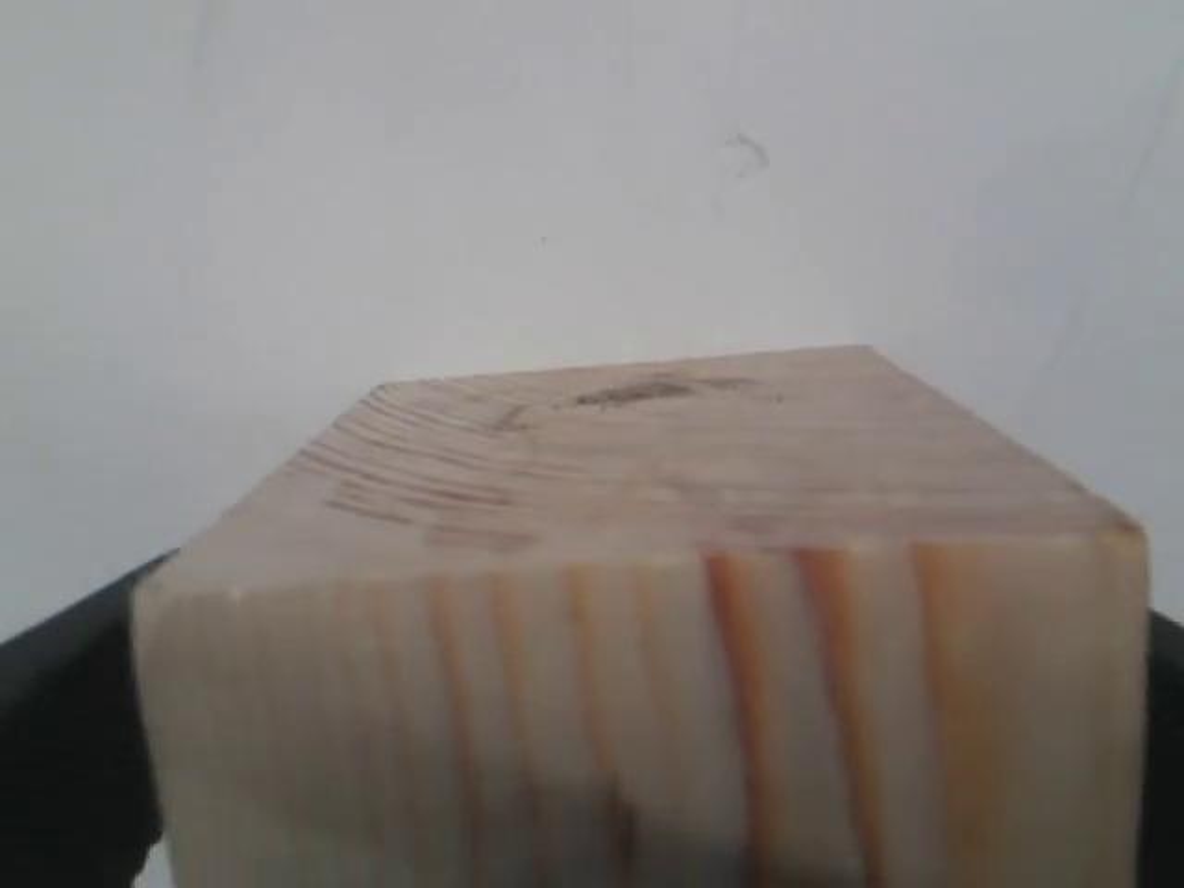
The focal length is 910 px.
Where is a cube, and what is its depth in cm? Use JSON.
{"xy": [648, 613], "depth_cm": 7.2}
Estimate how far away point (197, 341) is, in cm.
14.2
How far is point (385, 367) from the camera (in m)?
0.144
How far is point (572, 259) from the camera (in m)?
0.140
